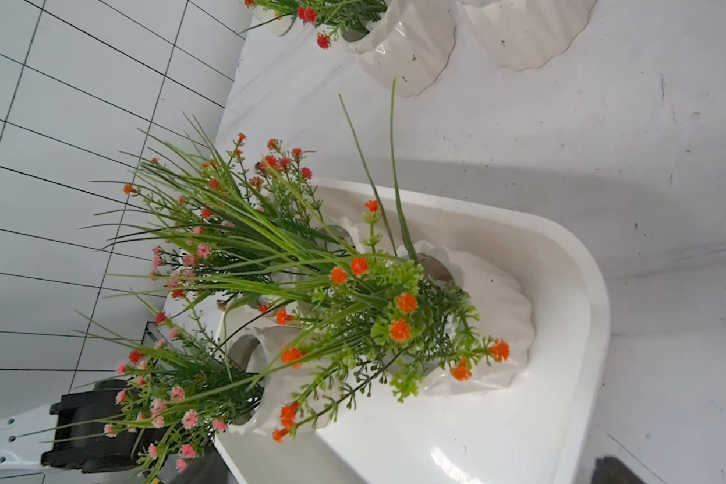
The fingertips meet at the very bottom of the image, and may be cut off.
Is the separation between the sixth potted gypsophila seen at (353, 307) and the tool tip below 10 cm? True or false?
true
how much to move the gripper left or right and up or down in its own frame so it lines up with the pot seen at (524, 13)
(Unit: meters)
Move the gripper 0.08 m to the right and 0.11 m up.
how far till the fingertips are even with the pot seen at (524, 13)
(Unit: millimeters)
Approx. 246 mm.
